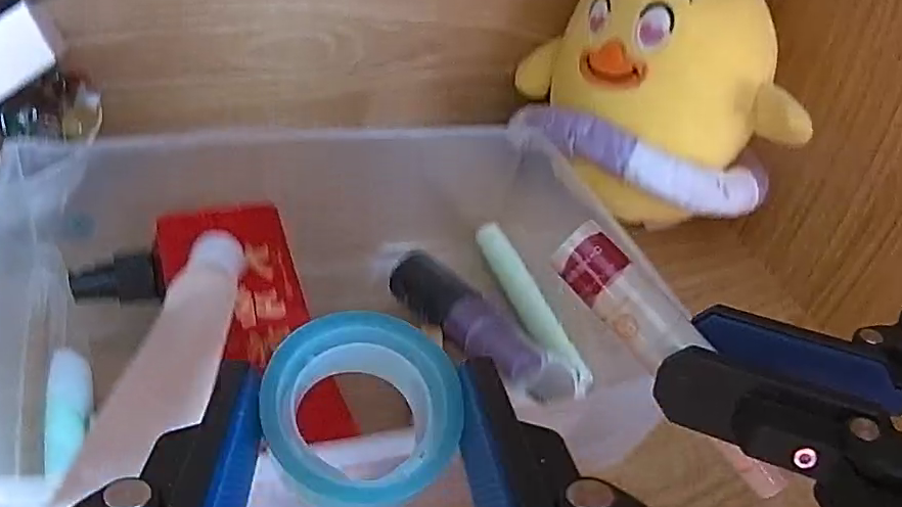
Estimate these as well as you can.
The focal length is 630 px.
Question: If the blue tape roll at [387, 349] and the yellow chick plush at [659, 85] were slid sideways until both sat on one line of sight from the camera, which would be hidden behind the other, the blue tape roll at [387, 349] or the yellow chick plush at [659, 85]?
Answer: The yellow chick plush.

Question: If the image were rotated 180 degrees, which side of the yellow chick plush at [659, 85] would the blue tape roll at [387, 349] be on, left or right?
Answer: Right.

Question: Sorting by position in the frame with the highest in the image listed first, which of the yellow chick plush at [659, 85] or the blue tape roll at [387, 349] comes first?
Answer: The yellow chick plush.

Question: Tapping the blue tape roll at [387, 349] on its left side as the camera sees it: will that move the blue tape roll at [387, 349] away from the yellow chick plush at [659, 85]?
Answer: No.

Question: If someone blew on the red packet at [272, 307] from the side facing the middle of the photo, which way would it drift in the image, right or left?
Answer: Left.

Question: If the image were flipped top to bottom before planning, on which side, right or left, would the red packet at [272, 307] appear?
Answer: Left.

